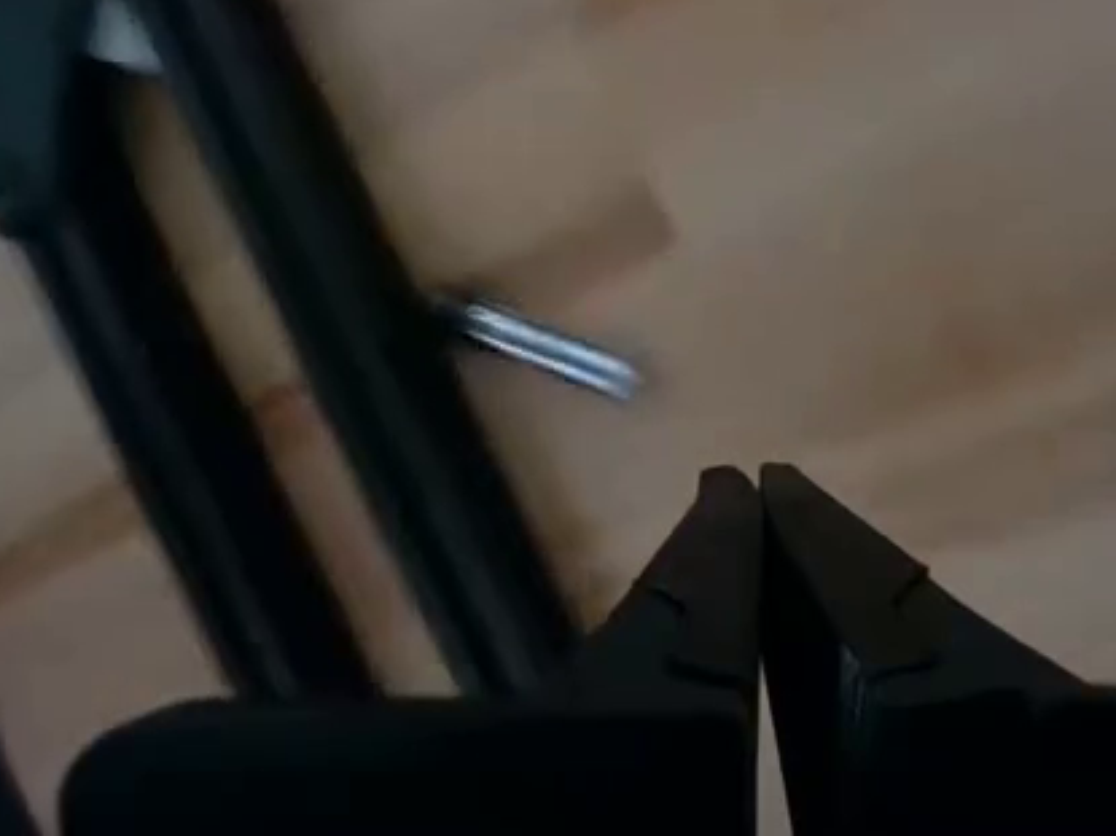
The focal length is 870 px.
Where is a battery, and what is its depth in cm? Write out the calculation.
Position in the image: (549, 353)
Edges: (439, 303), (637, 386)
Size in pixels = √((637 - 439)² + (386 - 303)²) = 215 px
Actual size ≈ 4.4 cm
Distance = focal length × actual size / size in pixels = 870 × 4.4 / 215 = 17.8 cm
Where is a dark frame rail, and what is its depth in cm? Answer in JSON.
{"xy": [302, 297], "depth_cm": 16.6}
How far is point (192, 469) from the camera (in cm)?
18.4
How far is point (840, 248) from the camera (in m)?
0.154
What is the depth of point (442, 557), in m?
0.168
